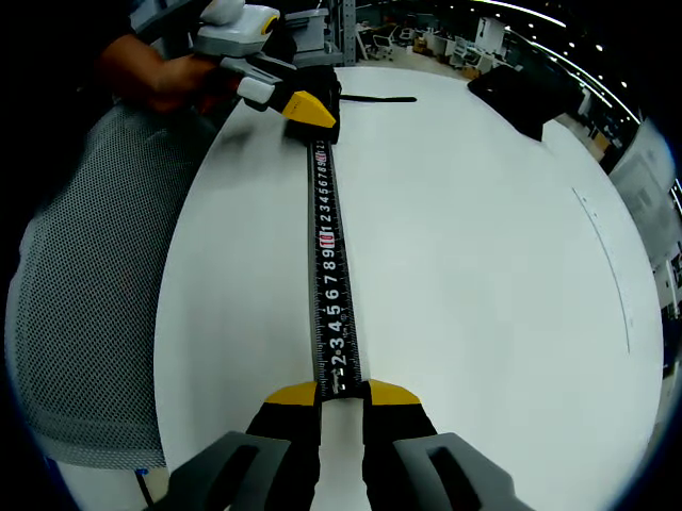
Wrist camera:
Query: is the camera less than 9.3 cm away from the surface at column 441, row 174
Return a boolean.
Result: false
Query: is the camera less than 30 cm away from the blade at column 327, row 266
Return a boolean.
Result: true
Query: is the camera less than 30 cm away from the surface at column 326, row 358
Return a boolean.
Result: true
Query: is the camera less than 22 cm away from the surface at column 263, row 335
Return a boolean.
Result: true
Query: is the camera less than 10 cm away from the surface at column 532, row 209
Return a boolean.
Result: false
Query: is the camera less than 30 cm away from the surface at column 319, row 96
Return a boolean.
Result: true
